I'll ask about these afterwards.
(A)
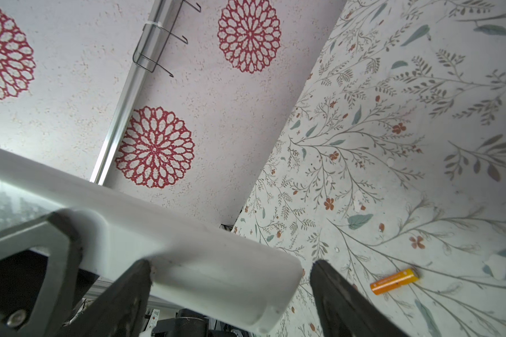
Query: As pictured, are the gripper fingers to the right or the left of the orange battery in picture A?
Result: left
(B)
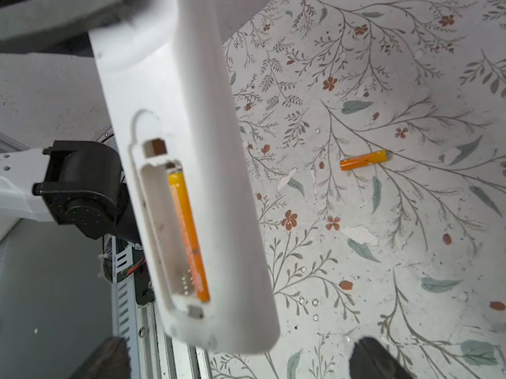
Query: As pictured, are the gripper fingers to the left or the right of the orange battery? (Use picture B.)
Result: right
